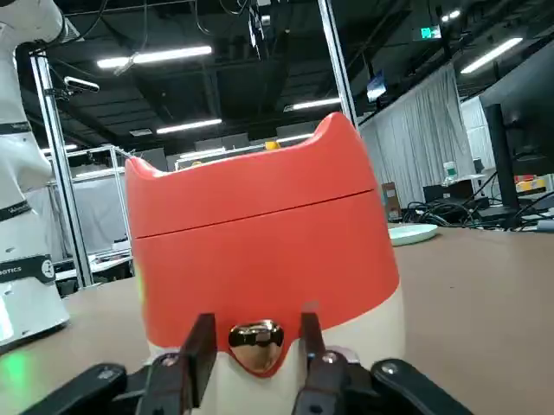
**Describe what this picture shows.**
A coral-red and cream object with pointed, ear-like top corners and a shiny gold piece on its front stands on a brown table in a workshop, with a robot gripper in front of it.

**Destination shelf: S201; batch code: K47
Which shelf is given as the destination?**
Shelf S201

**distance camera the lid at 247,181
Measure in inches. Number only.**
6.2

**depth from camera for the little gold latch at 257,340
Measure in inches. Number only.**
5.9

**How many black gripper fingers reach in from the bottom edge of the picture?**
There are two black gripper fingers.

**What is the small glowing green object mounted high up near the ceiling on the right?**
It appears to be a lit exit sign.

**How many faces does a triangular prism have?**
Five faces

